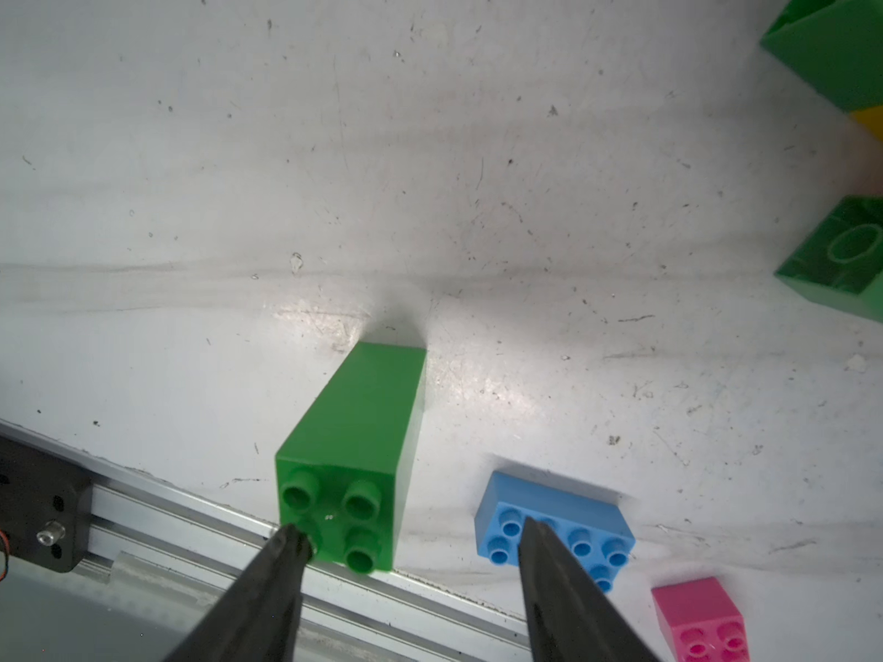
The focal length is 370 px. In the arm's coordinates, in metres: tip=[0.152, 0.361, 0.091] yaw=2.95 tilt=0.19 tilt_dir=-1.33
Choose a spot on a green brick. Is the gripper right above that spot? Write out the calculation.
Green brick: at (346, 453)
Spot straight below the gripper: (431, 396)
Gap right in the image ~ -0.019 m
Gap up in the image ~ 0.020 m (as if seen from straight overhead; perspective puts the point's pixel below the landing spot)
Image right, in the arm's axes = (cos(yaw), sin(yaw)) = (cos(2.95), sin(2.95)) = (-0.982, 0.190)
Image up, in the arm's axes = (-sin(yaw), cos(yaw)) = (-0.190, -0.982)
Move = gap right * image right + gap up * image up = -0.019 * (-0.982, 0.190) + 0.020 * (-0.190, -0.982) = (0.015, -0.023) m
Goal = tip + move = (0.152, 0.361) + (0.015, -0.023) = (0.167, 0.338) m
Distance to move = sqrt(0.015**2 + (-0.023)**2) = 0.027 m
Lined up (within 0.02 m)? 0.027 >= 0.02, so no
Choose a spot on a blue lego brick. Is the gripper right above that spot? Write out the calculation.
Blue lego brick: at (589, 525)
Spot straight below the gripper: (431, 396)
Gap right in the image ~ 0.071 m
Gap up in the image ~ -0.048 m
Image right, in the arm's axes = (cos(yaw), sin(yaw)) = (cos(2.95), sin(2.95)) = (-0.982, 0.190)
Image up, in the arm's axes = (-sin(yaw), cos(yaw)) = (-0.190, -0.982)
Move = gap right * image right + gap up * image up = 0.071 * (-0.982, 0.190) + (-0.048) * (-0.190, -0.982) = (-0.061, 0.061) m
Goal = tip + move = (0.152, 0.361) + (-0.061, 0.061) = (0.091, 0.422) m
Distance to move = sqrt((-0.061)**2 + 0.061**2) = 0.086 m
Lined up (within 0.02 m)? 0.086 >= 0.02, so no
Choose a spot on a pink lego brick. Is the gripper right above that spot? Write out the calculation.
Pink lego brick: at (703, 626)
Spot straight below the gripper: (431, 396)
Gap right in the image ~ 0.132 m
Gap up in the image ~ -0.099 m
Image right, in the arm's axes = (cos(yaw), sin(yaw)) = (cos(2.95), sin(2.95)) = (-0.982, 0.190)
Image up, in the arm's axes = (-sin(yaw), cos(yaw)) = (-0.190, -0.982)
Move = gap right * image right + gap up * image up = 0.132 * (-0.982, 0.190) + (-0.099) * (-0.190, -0.982) = (-0.111, 0.122) m
Goal = tip + move = (0.152, 0.361) + (-0.111, 0.122) = (0.041, 0.483) m
Distance to move = sqrt((-0.111)**2 + 0.122**2) = 0.165 m
Lined up (within 0.02 m)? 0.165 >= 0.02, so no
